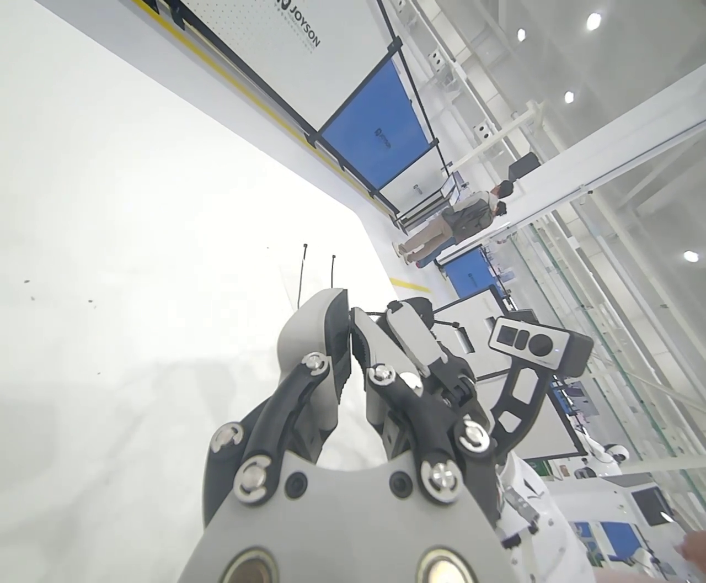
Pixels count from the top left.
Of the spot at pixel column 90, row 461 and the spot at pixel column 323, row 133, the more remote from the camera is the spot at pixel column 323, row 133.
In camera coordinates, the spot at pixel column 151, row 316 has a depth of 18.7 cm.
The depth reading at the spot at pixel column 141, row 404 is 16.3 cm.
